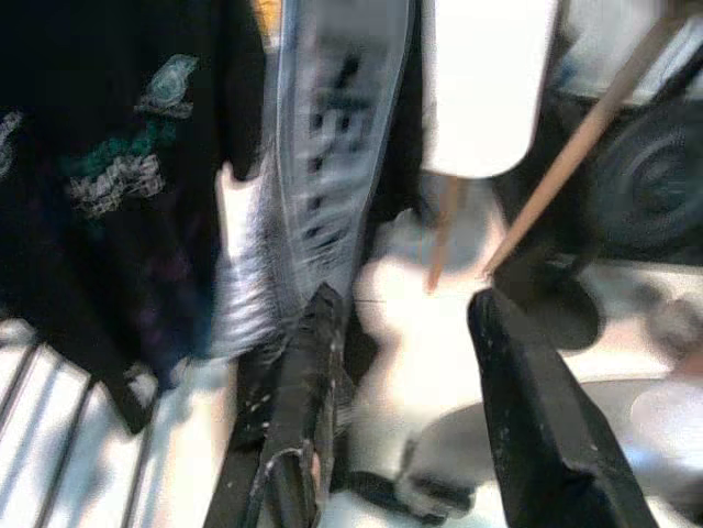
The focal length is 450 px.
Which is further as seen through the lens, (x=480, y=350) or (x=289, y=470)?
(x=480, y=350)

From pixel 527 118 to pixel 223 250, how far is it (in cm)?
68.4

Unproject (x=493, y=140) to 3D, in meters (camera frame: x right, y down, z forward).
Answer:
(0.269, -0.240, 0.865)

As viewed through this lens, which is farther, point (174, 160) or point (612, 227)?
point (612, 227)

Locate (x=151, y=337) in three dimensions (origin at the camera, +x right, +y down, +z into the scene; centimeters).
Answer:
(-26.1, 9.4, 56.8)

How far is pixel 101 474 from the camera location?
2.417ft

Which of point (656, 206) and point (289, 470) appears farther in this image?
point (656, 206)

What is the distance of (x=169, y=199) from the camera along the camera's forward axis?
1.618 feet

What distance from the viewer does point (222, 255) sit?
2.081 ft

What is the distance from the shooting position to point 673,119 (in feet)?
2.731

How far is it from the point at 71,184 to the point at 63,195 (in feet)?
0.046

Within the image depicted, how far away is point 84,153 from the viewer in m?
0.396

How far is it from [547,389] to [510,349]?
0.011 metres

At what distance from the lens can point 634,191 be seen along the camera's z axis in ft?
2.899

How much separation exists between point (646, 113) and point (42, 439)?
1214 millimetres

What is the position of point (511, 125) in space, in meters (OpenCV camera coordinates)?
(0.316, -0.279, 0.899)

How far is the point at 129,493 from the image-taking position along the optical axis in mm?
728

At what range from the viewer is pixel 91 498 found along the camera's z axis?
0.713 m

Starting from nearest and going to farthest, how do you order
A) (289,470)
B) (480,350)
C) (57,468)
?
(289,470) < (480,350) < (57,468)

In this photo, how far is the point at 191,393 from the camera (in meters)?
0.854

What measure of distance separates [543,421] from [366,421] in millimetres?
865

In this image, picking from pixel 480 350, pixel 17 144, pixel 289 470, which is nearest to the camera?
pixel 289 470
